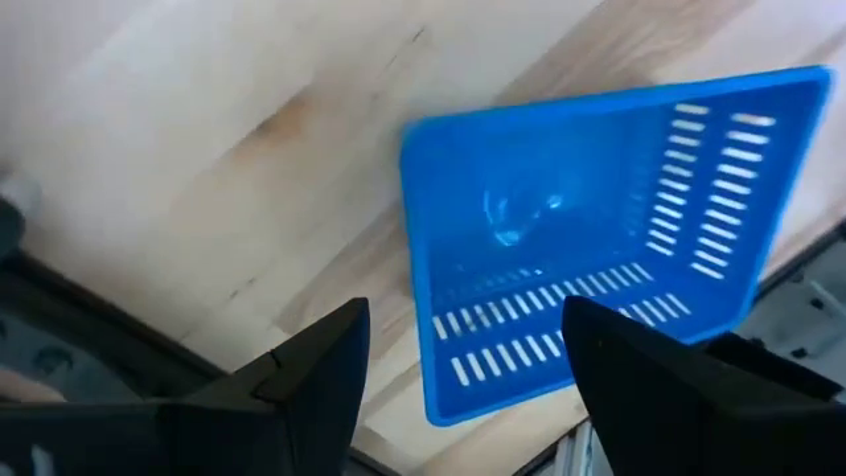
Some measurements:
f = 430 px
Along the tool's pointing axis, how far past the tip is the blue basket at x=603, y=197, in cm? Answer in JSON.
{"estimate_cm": 11.5}

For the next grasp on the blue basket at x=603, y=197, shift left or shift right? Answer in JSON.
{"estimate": "right"}

